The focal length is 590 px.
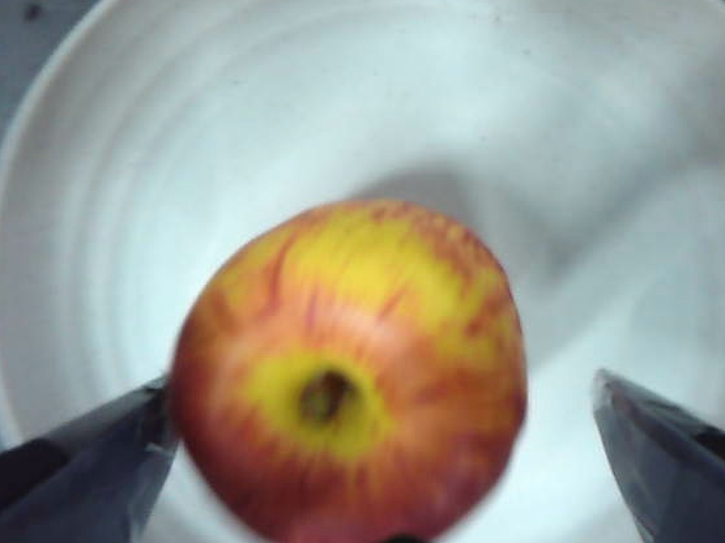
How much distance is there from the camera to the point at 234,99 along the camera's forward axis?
146 mm

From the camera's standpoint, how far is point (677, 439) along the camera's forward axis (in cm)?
9.9

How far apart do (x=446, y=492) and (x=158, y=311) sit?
9.8 cm

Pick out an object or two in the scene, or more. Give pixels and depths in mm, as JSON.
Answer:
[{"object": "yellow plate", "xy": [82, 170], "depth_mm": 145}, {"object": "apple", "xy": [349, 452], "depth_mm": 97}]

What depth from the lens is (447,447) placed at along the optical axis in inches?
3.70

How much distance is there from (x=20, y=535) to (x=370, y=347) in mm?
54

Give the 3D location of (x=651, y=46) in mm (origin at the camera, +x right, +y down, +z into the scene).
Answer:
(61, -48, 123)

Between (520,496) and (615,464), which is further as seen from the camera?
(520,496)

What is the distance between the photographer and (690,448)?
9.6 cm

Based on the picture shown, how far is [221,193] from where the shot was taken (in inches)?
6.05

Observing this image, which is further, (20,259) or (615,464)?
(20,259)

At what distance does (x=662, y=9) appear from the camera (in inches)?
4.68

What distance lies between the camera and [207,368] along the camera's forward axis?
10.0 centimetres

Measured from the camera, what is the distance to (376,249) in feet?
0.307

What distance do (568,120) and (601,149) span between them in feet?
0.034

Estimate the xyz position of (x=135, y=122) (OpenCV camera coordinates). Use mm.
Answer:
(-54, -36, 145)

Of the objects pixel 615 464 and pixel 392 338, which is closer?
pixel 392 338

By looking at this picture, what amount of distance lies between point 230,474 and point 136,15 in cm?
10.0
